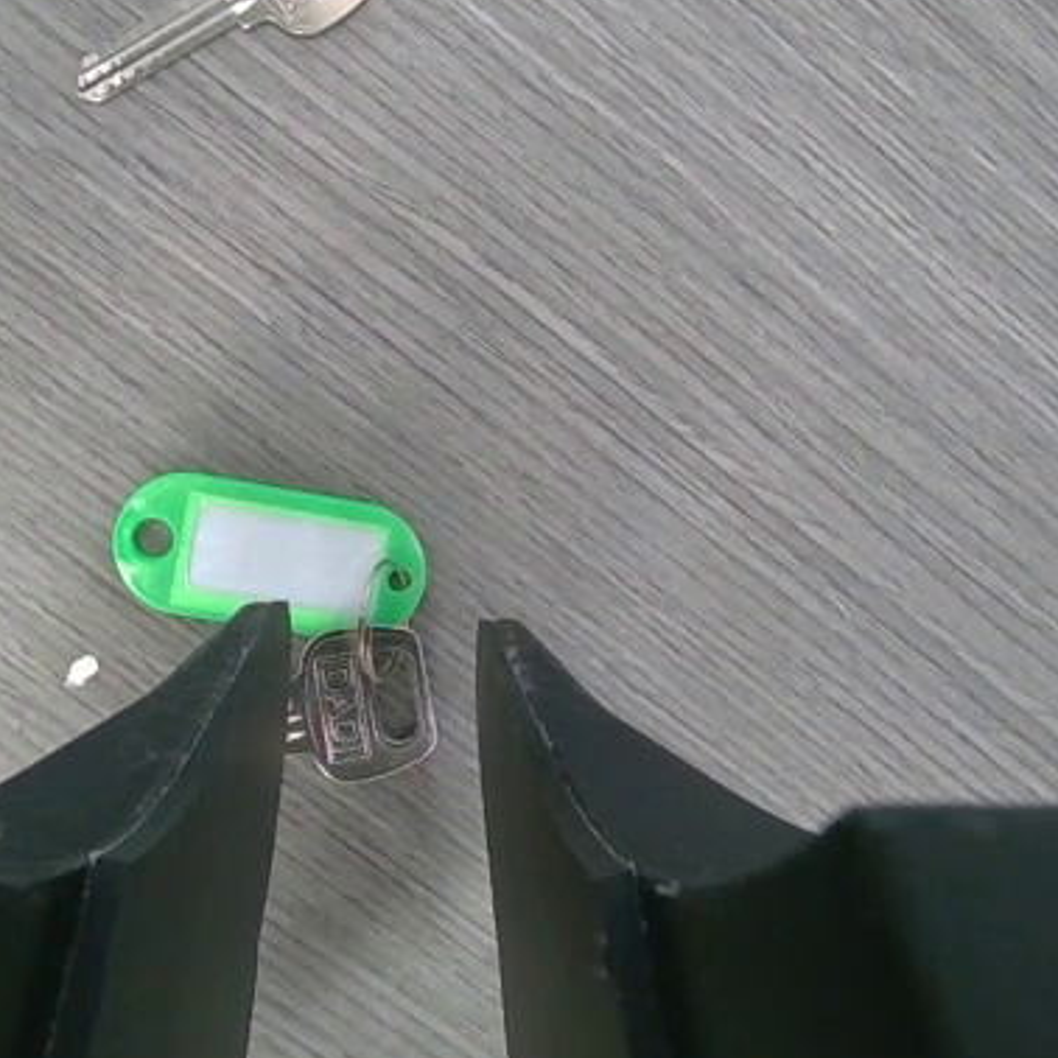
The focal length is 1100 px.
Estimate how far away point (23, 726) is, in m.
0.17
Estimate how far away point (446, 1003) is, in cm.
17.4
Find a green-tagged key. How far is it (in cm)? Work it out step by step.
Location: (208, 547)
Endpoints: (116, 531), (422, 583)
Apparent size = √((422 − 116)² + (583 − 531)²) = 310 px
Real size ≈ 4.8 cm
Distance = focal length × real size ÷ apparent size = 1100 × 4.8 ÷ 310 = 17.0 cm
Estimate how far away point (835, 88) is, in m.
0.19
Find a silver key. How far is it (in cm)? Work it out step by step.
Location: (365, 726)
Endpoints: (353, 630), (366, 780)
Apparent size = √((366 − 353)² + (780 − 630)²) = 151 px
Real size ≈ 2.4 cm
Distance = focal length × real size ÷ apparent size = 1100 × 2.4 ÷ 151 = 17.5 cm
